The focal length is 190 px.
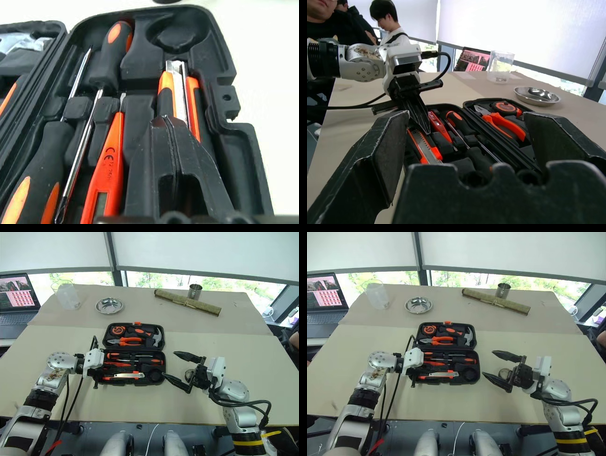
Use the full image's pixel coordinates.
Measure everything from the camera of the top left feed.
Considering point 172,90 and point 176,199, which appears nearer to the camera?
point 176,199

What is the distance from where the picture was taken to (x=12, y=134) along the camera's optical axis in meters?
0.12

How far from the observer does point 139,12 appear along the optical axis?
187 mm

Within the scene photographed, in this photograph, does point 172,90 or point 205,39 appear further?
point 205,39

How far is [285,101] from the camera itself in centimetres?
13.2

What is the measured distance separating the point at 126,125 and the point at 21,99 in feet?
0.28

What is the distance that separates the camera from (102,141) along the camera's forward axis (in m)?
0.12

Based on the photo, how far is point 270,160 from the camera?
11.1 centimetres

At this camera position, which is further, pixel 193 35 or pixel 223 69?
pixel 193 35

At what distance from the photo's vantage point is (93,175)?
0.334 ft

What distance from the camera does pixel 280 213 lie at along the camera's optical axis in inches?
3.76

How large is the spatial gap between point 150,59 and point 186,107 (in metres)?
0.06

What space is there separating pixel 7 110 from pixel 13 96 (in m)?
0.01

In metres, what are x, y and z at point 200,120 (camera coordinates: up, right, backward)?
(-0.005, 0.032, -0.115)

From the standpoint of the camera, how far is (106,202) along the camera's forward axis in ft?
0.30

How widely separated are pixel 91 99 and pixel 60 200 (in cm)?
7.1

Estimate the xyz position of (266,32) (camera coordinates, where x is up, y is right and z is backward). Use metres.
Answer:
(0.078, 0.114, -0.178)

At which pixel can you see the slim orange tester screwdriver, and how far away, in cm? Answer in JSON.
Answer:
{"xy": [108, 168], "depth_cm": 10.2}
